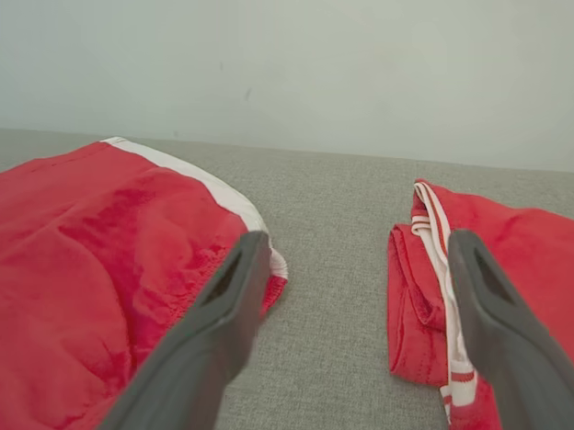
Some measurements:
> How far away does the spot at pixel <517, 35> sit from the point where this was shot? Answer in m. Digits only.
0.484
> How do the spot at pixel <570, 216> and the spot at pixel <143, 381> compare, which is closer to the camera?
spot at pixel <143, 381>
> Is the spot at pixel <197, 211> farther from the camera than the spot at pixel <500, 67>? Yes or no?
no
> From where the camera sits, does the spot at pixel <563, 199> lie nearer than the spot at pixel <361, 81>? Yes or no?
yes
> Between the spot at pixel <197, 211> and the spot at pixel <570, 216>, what's the distance? Answer in m. Digits only.
0.286
> In the actual world, the spot at pixel <361, 81> is how far from the spot at pixel <500, 67>? Answer in m. Digits only.
0.175
